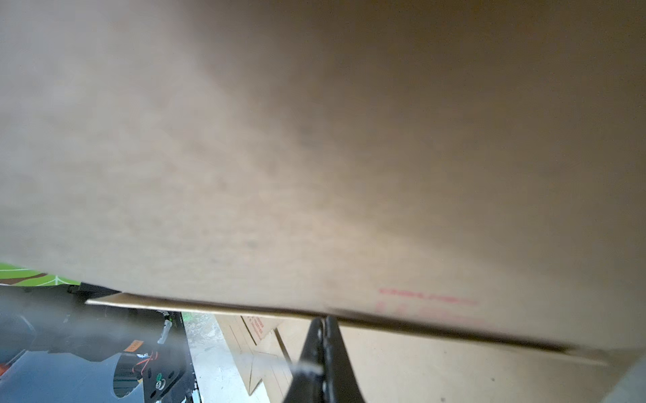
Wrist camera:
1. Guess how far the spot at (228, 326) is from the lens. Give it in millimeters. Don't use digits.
three hundred sixty-two millimetres
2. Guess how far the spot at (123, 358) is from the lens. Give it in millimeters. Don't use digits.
three hundred seventy-two millimetres
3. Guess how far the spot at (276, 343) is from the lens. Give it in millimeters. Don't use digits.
three hundred fifteen millimetres
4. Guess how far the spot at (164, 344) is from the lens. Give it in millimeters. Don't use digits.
three hundred eighty-six millimetres
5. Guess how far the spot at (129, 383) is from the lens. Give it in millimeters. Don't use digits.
three hundred sixty millimetres
